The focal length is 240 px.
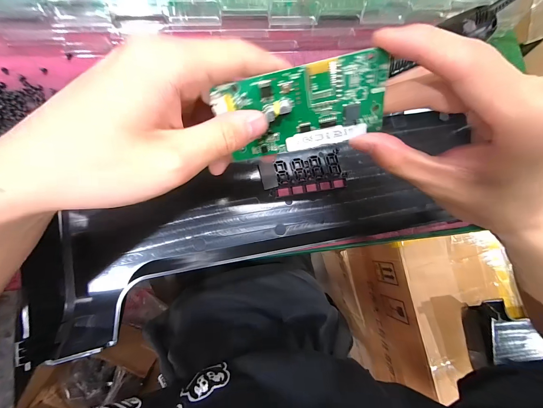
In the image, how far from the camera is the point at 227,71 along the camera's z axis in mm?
119

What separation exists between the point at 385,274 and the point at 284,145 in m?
0.539

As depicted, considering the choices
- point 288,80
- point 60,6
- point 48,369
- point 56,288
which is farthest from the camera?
point 48,369

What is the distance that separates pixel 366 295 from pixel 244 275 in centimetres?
45.5

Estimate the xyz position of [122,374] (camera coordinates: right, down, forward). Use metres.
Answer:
(-0.438, 0.500, 0.716)

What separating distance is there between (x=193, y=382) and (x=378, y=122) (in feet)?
1.104

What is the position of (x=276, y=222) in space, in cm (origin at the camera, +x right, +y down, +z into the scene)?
(0.6, 1.9, 25.2)

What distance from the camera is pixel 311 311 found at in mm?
399

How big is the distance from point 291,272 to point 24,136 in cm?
38.2

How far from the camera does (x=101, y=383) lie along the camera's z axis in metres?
0.792

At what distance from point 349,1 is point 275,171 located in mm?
217

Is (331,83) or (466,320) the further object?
(466,320)

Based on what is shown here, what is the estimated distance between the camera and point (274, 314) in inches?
15.54

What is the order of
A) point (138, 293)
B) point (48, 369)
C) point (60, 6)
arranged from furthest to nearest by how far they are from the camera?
point (138, 293)
point (48, 369)
point (60, 6)

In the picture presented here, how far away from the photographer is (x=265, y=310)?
1.297ft

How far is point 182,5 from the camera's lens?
9.74 inches

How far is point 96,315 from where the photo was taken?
21.2 centimetres

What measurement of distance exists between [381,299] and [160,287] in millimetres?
807

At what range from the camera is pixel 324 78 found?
0.131m

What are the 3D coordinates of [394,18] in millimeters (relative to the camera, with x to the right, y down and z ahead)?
(138, -207, 272)

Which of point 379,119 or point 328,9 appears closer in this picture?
point 379,119

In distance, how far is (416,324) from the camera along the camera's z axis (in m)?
0.509

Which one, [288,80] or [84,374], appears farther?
[84,374]
